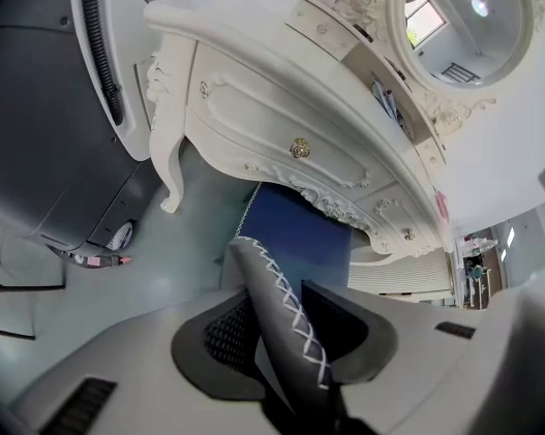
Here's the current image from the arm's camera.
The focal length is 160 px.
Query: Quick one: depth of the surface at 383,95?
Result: Its depth is about 31.2 cm.
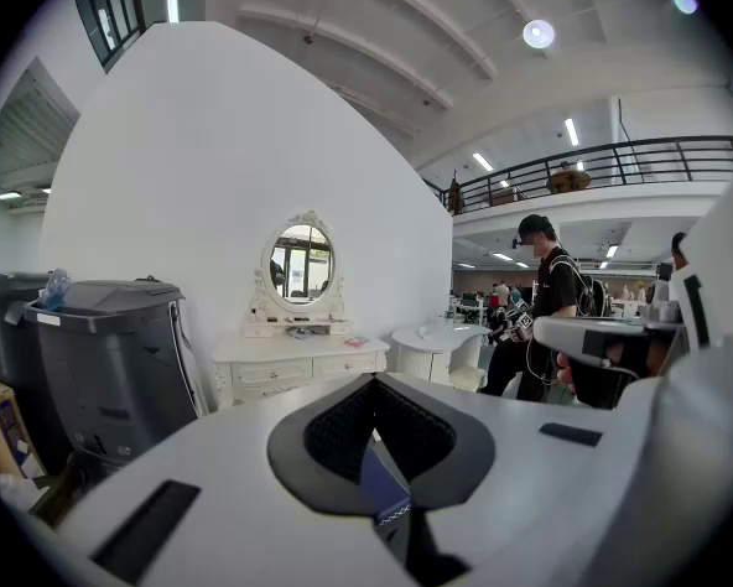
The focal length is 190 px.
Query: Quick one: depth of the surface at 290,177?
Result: Its depth is about 112.9 cm.
